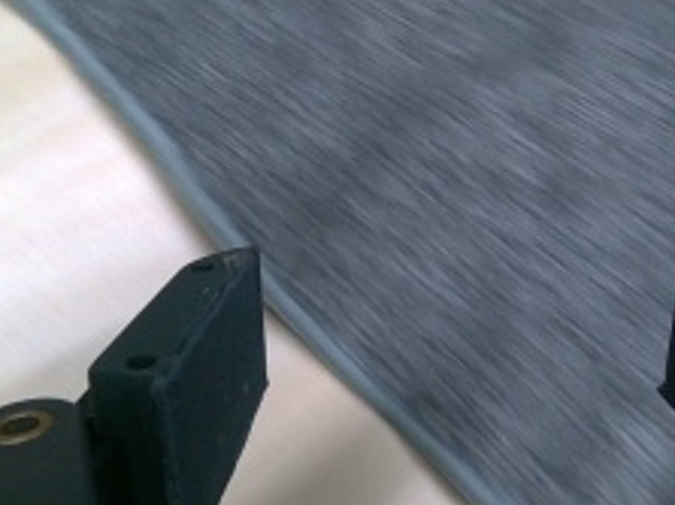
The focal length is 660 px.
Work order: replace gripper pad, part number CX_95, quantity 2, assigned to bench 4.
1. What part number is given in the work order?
CX_95
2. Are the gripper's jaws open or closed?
Open
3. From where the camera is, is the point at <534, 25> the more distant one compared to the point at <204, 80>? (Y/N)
Y.
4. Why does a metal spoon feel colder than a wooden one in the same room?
Metal conducts heat away from your hand faster than wood does.
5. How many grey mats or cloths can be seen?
There is one.
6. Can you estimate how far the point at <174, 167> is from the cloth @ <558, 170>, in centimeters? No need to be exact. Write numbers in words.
Eleven centimetres.
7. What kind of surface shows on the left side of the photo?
A pale, light-coloured flat surface
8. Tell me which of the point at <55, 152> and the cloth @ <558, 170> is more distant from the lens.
The cloth @ <558, 170>.
